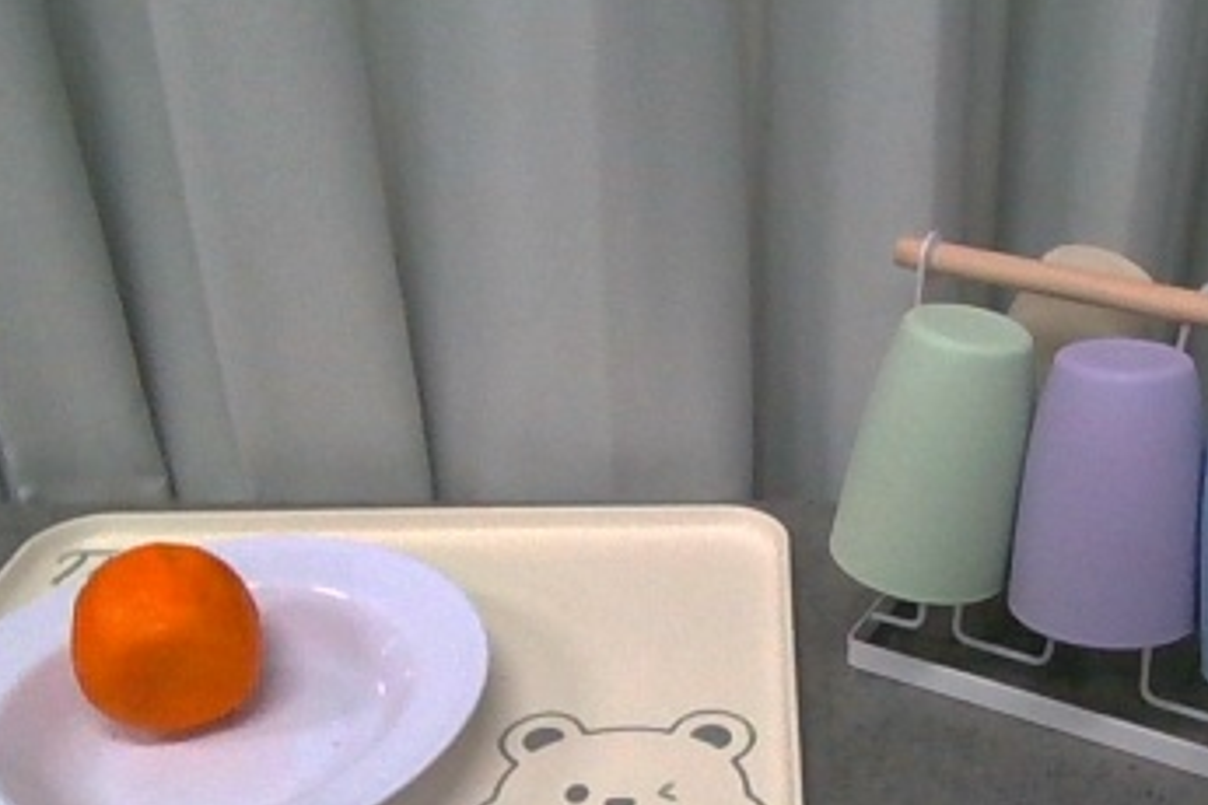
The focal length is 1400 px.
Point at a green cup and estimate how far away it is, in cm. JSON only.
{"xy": [929, 495], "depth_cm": 56.8}
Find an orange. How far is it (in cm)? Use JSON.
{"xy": [166, 638], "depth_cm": 54.6}
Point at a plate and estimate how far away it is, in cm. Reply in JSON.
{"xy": [36, 792], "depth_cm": 54.1}
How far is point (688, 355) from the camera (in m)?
0.72
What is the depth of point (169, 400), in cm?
74.3
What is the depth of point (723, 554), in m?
0.72
